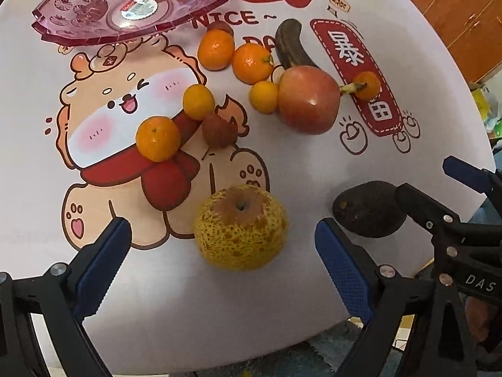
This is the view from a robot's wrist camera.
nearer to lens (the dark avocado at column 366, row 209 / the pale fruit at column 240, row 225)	pale fruit
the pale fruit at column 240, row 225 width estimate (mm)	67
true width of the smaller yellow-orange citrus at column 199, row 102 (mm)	31
